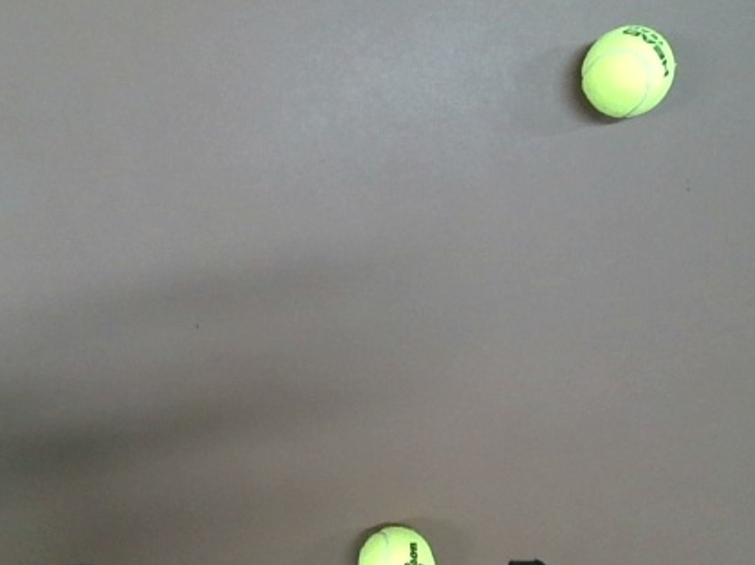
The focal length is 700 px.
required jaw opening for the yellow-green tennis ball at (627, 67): 0.066 m.
